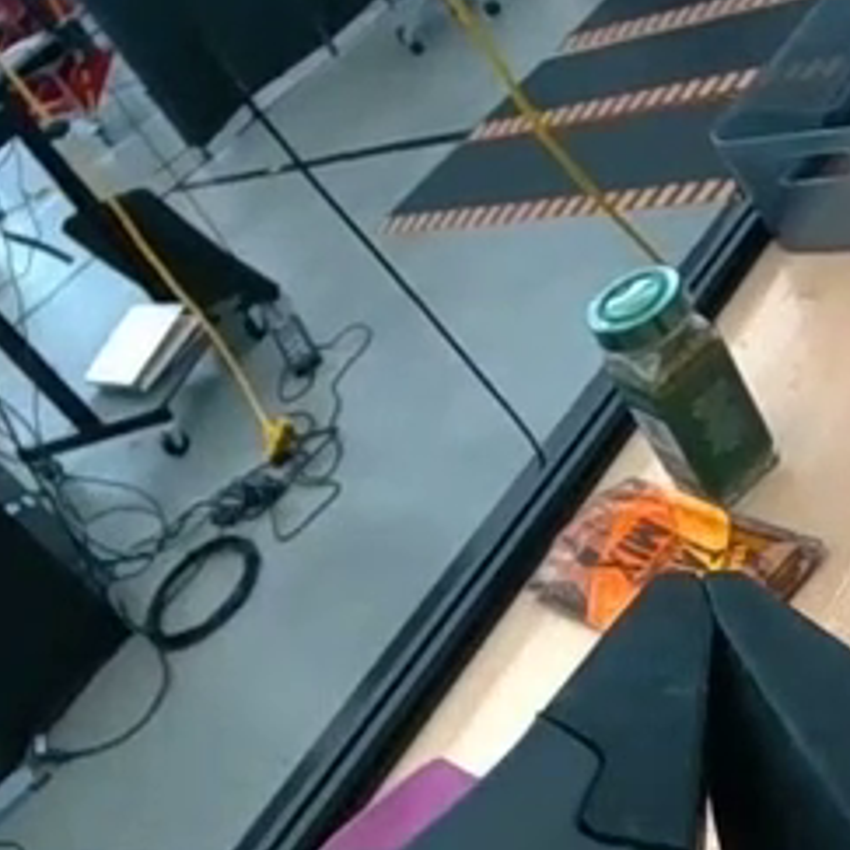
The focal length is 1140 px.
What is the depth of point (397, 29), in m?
5.636
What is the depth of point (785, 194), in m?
0.639
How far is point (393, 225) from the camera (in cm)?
363.5
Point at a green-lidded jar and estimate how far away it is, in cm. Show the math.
Position in the image: (666, 358)
Opposite edges: (620, 281), (746, 491)
Apparent size = sqrt((746 - 620)**2 + (491 - 281)**2) = 245 px
Physical size ~ 11.4 cm
Distance = focal length * physical size / apparent size = 1140 * 11.4 / 245 = 53.0 cm
